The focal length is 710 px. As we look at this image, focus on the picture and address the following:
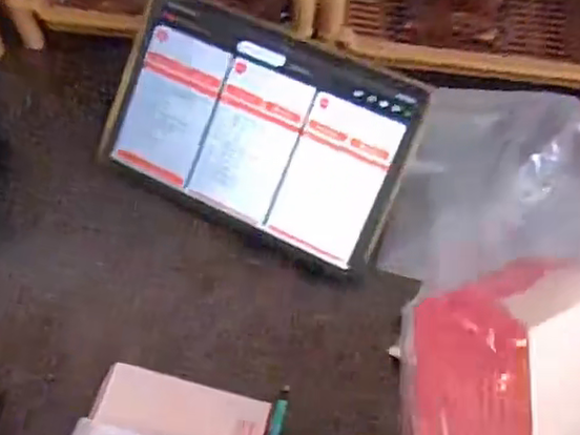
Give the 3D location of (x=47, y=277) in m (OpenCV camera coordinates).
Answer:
(-0.204, 0.051, 0.589)

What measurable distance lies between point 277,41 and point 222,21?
49 mm

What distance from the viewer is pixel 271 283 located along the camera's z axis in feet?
1.918

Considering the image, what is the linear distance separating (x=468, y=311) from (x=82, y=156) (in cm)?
39.2

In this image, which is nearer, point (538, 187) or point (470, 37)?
point (538, 187)

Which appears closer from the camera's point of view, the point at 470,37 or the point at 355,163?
the point at 355,163

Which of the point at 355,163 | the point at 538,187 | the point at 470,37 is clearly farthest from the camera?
the point at 470,37

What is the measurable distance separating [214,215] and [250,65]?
0.132 metres

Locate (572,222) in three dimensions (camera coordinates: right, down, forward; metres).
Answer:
(0.237, 0.004, 0.602)

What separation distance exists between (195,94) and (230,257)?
14.1 centimetres

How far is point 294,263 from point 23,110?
26.2cm

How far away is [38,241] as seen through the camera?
1.950 feet

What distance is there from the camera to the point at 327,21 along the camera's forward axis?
2.063 feet

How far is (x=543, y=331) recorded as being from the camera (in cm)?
31.8

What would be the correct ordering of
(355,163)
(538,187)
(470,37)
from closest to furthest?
1. (355,163)
2. (538,187)
3. (470,37)

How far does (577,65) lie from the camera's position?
0.646 metres

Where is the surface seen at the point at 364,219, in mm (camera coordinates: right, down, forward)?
(58, 1, 561)

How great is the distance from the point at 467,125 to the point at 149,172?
0.940 feet

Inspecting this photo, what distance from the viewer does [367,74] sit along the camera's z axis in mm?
551

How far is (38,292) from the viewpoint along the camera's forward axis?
1.916 feet

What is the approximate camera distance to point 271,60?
56.7 cm

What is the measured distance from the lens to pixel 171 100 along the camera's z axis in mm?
593

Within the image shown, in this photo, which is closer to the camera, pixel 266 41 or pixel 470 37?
pixel 266 41
